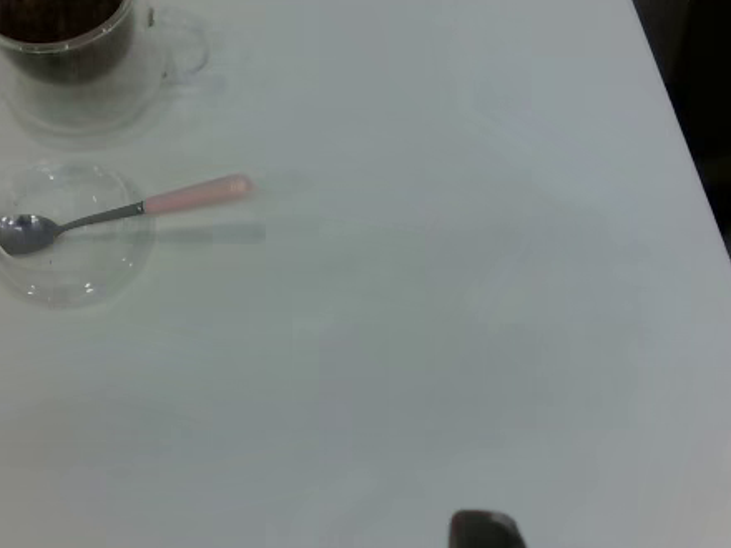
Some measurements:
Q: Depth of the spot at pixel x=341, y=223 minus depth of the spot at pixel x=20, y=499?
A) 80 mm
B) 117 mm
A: A)
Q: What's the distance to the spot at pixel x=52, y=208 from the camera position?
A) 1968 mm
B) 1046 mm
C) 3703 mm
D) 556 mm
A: D)
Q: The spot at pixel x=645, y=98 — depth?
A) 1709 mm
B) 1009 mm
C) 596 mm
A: C)
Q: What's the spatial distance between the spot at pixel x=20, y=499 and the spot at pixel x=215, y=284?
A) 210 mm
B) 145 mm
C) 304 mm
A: B)
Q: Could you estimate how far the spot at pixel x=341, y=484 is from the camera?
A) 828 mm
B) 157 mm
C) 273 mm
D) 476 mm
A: D)
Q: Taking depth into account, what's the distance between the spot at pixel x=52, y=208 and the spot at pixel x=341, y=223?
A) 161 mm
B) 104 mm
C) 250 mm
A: A)
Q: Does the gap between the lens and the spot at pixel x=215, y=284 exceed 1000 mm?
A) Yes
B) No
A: B)
